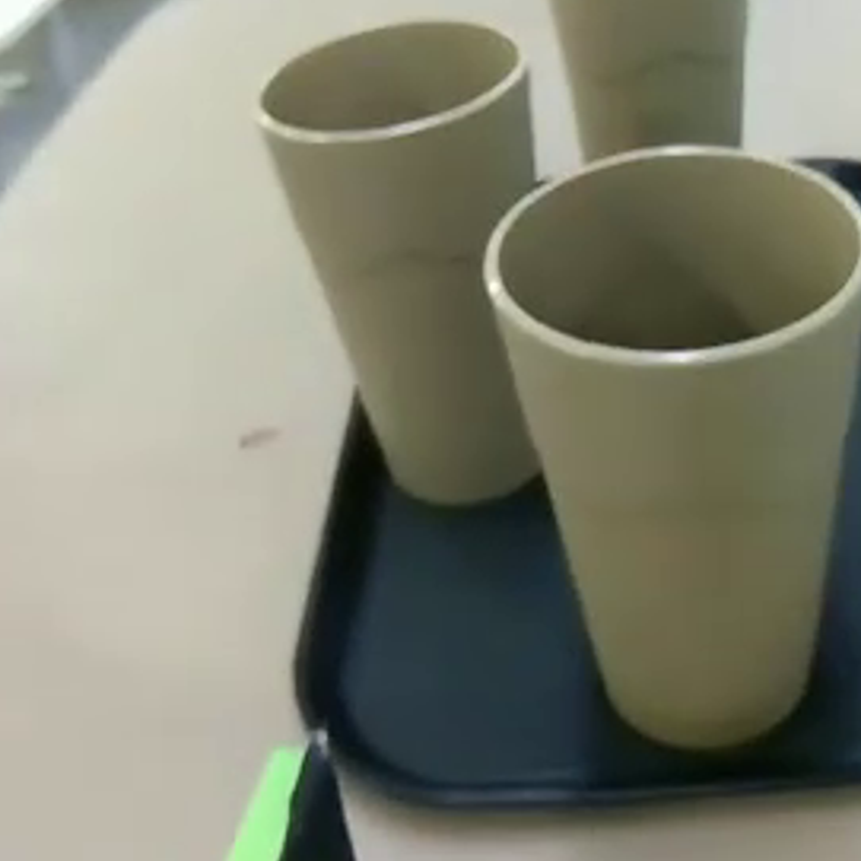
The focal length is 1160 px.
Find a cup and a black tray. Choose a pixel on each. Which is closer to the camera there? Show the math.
Cup: at (678, 287), depth ≈ 30.8 cm
Black tray: at (446, 675), depth ≈ 36.4 cm
Comparison: 30.8 < 36.4
Closer: cup
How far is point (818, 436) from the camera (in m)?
0.253
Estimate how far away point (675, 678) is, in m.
0.303
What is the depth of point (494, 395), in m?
0.391
